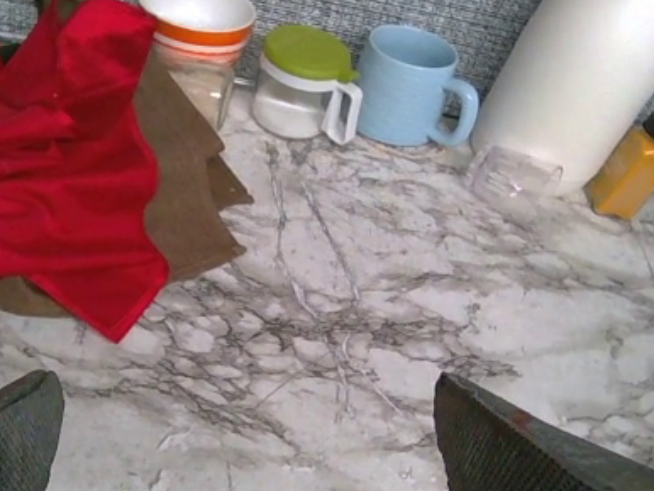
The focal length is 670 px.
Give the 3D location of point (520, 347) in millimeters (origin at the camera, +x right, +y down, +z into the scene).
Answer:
(156, 84, 553)

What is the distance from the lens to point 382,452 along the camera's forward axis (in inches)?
17.59

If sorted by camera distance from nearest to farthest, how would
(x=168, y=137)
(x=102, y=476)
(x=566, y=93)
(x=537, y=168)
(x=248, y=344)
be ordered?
1. (x=102, y=476)
2. (x=248, y=344)
3. (x=168, y=137)
4. (x=566, y=93)
5. (x=537, y=168)

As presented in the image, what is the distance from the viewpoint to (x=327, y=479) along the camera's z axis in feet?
1.381

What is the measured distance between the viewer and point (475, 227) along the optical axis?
64.9 centimetres

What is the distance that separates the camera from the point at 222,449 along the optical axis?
415 millimetres

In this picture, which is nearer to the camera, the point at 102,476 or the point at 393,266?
the point at 102,476

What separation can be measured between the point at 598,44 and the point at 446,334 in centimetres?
28.5

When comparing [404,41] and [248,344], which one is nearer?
[248,344]

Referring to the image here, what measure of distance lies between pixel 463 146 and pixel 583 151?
0.121 meters

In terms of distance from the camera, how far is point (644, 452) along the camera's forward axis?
510mm

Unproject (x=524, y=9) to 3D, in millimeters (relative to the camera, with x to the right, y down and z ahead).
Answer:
(205, -247, 749)

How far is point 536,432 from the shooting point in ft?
0.347

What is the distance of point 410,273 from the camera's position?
0.581 m

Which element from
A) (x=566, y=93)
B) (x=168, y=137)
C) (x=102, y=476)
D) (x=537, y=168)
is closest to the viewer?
(x=102, y=476)

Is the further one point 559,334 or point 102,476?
point 559,334

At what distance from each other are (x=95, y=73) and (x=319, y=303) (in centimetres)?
28.0

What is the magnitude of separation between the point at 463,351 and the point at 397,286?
7.6 cm

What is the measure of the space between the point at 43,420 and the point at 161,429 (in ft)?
0.985

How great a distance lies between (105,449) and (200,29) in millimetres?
394

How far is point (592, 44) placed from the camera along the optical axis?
612mm

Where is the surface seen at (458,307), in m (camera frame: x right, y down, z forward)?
(0.108, 0.053, 0.567)

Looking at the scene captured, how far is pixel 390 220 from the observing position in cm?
62.3
